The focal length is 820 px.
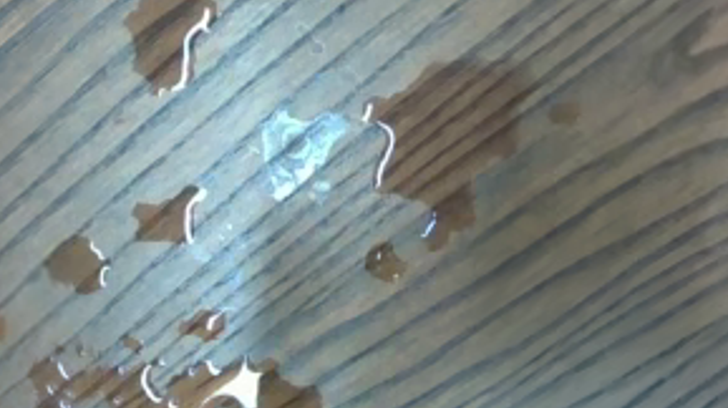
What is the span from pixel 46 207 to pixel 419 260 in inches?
4.19

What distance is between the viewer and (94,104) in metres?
0.225

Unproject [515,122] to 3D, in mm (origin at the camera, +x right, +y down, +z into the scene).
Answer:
(40, -22, 222)

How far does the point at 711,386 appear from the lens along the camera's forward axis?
22.6 cm

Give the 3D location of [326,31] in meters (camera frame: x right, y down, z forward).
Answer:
(-0.011, -0.046, 0.222)

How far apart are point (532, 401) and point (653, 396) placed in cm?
3.2

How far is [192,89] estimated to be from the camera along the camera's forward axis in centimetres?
22.4

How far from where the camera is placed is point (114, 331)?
23.0 centimetres

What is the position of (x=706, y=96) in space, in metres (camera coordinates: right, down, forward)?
(0.089, -0.028, 0.220)

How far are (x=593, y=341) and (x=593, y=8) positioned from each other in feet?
0.291

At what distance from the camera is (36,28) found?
224mm

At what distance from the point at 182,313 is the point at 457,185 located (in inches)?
3.33

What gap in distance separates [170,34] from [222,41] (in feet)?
0.049

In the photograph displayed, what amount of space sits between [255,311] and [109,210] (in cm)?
5.0

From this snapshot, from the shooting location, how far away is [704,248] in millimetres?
223

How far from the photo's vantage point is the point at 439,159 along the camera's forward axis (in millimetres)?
223

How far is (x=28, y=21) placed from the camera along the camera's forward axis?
0.223 metres

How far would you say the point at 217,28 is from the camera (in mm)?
222
